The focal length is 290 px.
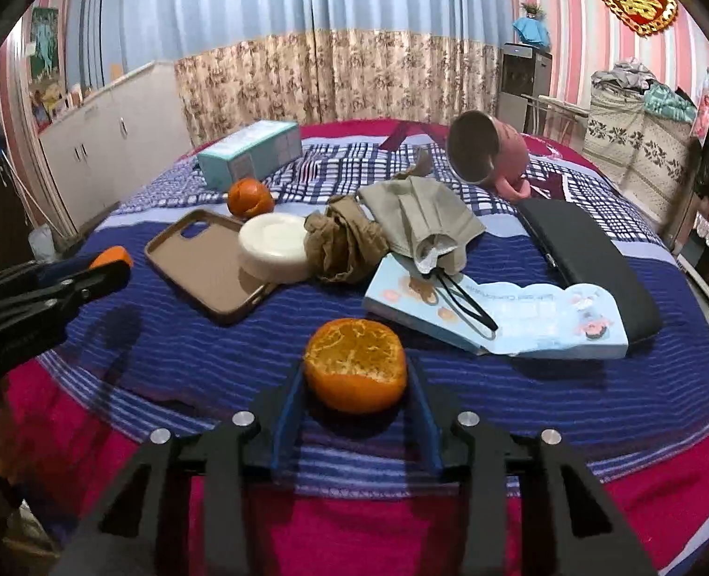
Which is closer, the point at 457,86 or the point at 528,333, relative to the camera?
the point at 528,333

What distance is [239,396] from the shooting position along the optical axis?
12.5cm

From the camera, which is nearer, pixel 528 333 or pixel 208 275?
pixel 528 333

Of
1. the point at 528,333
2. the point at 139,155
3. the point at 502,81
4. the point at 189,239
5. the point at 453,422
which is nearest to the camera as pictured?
the point at 453,422

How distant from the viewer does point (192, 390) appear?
0.13m

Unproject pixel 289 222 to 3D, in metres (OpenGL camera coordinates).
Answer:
(-0.045, 0.045, -0.192)

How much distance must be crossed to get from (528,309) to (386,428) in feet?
0.34

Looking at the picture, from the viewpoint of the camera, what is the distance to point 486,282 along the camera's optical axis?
17.3 cm

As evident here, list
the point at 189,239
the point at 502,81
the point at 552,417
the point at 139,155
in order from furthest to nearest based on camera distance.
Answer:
the point at 502,81
the point at 139,155
the point at 189,239
the point at 552,417

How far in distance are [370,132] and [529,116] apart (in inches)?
99.33

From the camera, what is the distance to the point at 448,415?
80mm

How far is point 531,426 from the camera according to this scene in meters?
0.10

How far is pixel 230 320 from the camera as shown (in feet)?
0.52

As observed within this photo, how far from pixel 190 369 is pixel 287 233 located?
0.10 meters

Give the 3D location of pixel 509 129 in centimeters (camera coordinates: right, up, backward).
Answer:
(15.2, 15.6, -22.2)

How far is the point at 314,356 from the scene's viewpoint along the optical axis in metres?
0.11

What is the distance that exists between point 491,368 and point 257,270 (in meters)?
0.14

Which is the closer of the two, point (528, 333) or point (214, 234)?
point (528, 333)

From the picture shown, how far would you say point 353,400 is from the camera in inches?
4.06

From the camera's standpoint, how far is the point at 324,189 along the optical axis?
0.27m

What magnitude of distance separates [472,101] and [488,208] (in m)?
2.80

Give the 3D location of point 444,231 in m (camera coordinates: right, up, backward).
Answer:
(0.049, 0.031, -0.149)

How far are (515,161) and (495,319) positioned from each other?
0.18 metres
